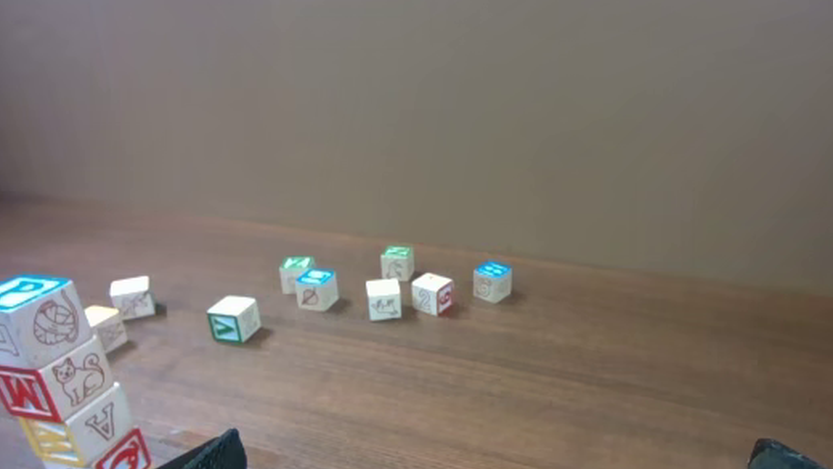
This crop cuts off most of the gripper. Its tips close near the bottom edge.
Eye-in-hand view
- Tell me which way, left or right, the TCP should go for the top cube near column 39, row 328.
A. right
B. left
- B
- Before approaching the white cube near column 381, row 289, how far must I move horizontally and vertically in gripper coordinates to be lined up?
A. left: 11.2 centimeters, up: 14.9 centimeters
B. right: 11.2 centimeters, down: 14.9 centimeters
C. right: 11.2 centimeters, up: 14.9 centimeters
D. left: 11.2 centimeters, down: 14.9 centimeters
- D
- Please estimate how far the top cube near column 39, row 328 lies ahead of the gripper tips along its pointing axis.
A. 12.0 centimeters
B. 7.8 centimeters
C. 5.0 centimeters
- A
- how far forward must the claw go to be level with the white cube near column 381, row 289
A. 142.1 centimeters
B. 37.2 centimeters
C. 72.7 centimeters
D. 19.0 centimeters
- B
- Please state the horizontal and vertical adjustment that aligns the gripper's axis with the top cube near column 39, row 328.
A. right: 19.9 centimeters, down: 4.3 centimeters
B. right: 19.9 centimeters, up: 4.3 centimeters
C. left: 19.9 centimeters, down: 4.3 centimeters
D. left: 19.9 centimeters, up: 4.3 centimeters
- C
